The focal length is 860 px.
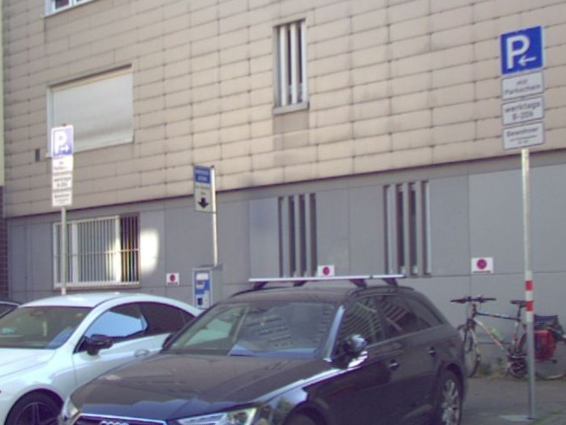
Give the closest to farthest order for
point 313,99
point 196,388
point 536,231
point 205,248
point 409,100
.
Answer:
point 196,388 < point 536,231 < point 409,100 < point 313,99 < point 205,248

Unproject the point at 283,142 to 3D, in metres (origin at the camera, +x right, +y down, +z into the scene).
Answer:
(-0.04, -1.07, 14.13)

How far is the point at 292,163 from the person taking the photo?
45.9 ft

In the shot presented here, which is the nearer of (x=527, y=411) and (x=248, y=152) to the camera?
(x=527, y=411)

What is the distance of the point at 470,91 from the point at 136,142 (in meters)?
6.24

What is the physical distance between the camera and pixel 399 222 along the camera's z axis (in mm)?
13110

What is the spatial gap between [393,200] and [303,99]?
7.42 feet

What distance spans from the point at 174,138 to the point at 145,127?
29.7 inches

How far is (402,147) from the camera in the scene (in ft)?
42.5

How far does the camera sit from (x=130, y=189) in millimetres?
15853

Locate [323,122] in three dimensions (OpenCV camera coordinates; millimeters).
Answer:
(588, -1339, 13723)

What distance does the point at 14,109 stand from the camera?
17938 millimetres

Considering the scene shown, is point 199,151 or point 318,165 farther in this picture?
point 199,151

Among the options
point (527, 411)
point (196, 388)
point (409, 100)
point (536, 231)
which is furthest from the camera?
point (409, 100)

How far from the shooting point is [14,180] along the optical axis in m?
17.7

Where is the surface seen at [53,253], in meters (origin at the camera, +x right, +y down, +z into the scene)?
(-4.69, 0.79, 17.20)

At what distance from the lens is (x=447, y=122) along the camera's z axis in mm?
12667

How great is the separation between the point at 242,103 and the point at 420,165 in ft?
11.1

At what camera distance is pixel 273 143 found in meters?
14.2

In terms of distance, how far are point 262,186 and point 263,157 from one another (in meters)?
0.47

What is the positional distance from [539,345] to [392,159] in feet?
11.2

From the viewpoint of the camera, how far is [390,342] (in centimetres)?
706
